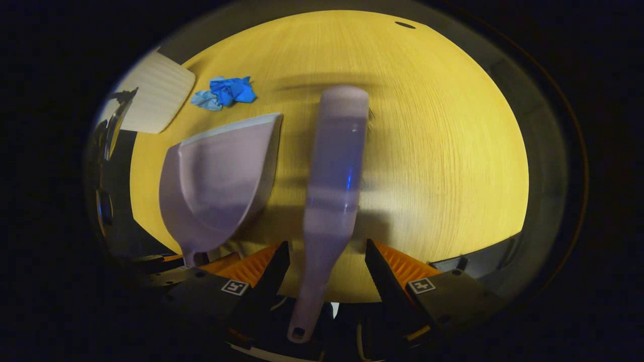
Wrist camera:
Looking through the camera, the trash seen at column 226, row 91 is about 14 cm away.
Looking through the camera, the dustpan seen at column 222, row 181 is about 17 cm away.
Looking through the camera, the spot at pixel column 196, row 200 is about 18 cm away.
